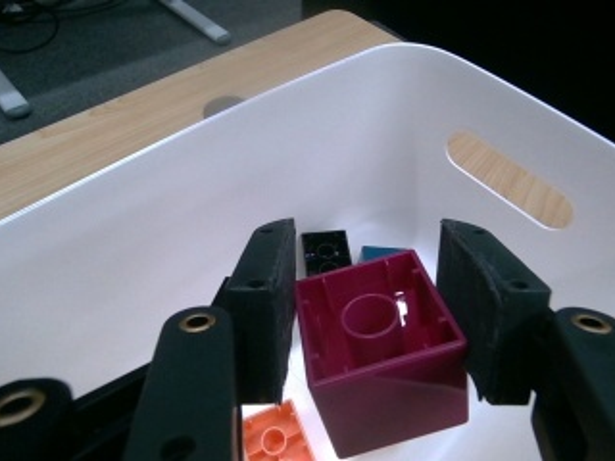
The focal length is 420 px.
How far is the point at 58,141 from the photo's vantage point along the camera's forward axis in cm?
37.3

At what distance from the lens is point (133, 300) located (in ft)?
0.690

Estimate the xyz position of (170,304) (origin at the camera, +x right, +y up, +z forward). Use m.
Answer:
(-0.076, -0.041, 0.235)

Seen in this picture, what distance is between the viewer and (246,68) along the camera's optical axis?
1.502 feet

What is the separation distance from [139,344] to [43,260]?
0.298 ft

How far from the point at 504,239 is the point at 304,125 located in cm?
14.2

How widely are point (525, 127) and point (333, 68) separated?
0.341 ft

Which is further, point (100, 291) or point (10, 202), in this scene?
point (10, 202)

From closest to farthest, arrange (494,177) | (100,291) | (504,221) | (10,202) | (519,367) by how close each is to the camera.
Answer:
(519,367) → (100,291) → (504,221) → (10,202) → (494,177)

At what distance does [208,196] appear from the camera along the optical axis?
0.205 metres

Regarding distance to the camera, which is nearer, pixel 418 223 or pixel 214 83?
pixel 418 223

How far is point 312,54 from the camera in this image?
484 millimetres

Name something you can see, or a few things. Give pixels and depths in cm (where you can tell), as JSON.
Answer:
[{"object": "blue brick", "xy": [371, 254]}, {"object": "maroon brick", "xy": [381, 358]}, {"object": "bin", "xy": [158, 219], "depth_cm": 19.1}, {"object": "orange brick", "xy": [279, 435], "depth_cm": 23.0}, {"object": "black brick", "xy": [329, 252], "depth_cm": 28.3}]

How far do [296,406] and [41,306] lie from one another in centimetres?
14.4

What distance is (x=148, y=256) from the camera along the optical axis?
0.657 ft

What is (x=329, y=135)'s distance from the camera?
24.1cm

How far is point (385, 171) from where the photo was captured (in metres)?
0.285

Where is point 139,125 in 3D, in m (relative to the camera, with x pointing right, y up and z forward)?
(-0.155, 0.097, 0.391)
